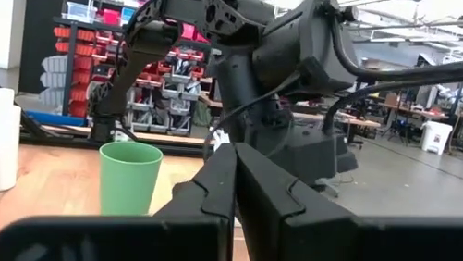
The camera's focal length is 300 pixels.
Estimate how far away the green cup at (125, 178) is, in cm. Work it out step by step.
True span ~ 7.3 cm
Opposite edges: (100, 178), (156, 178)
Apparent span = 156 - 100 = 56 px
Distance = focal length * true span / apparent span = 300 * 7.3 / 56 = 39.1 cm
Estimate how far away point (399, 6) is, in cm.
479.2
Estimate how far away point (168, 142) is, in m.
0.84
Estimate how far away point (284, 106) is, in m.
0.28
